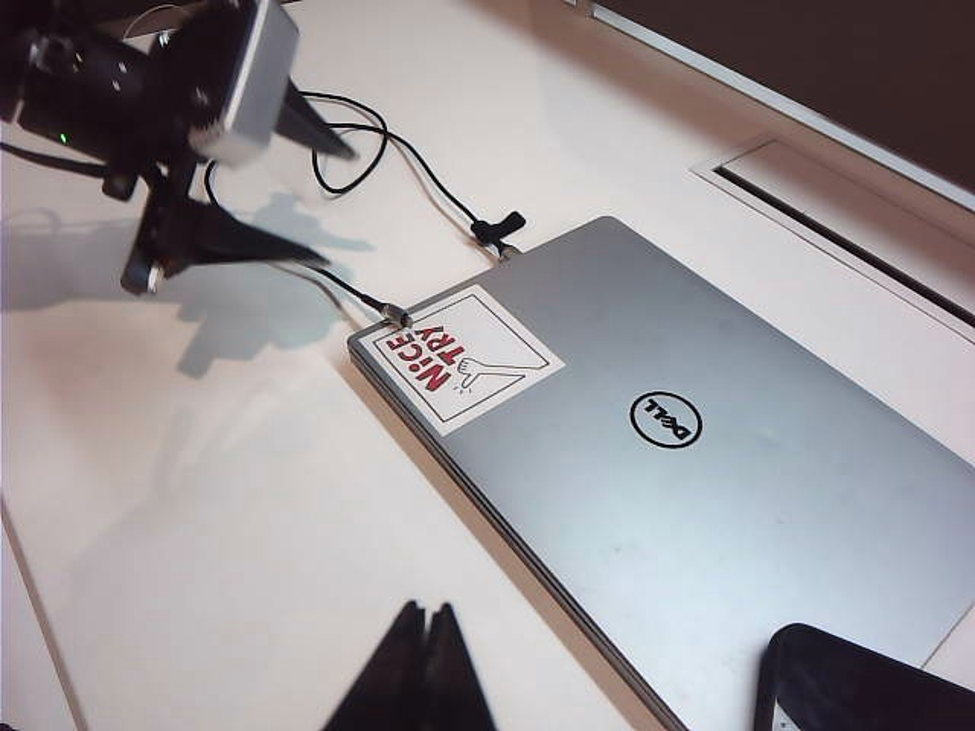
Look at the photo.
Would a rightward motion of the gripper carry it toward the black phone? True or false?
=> True
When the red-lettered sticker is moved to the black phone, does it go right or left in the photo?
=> Right
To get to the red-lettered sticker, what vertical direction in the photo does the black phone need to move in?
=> Up
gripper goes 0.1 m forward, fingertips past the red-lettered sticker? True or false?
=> False
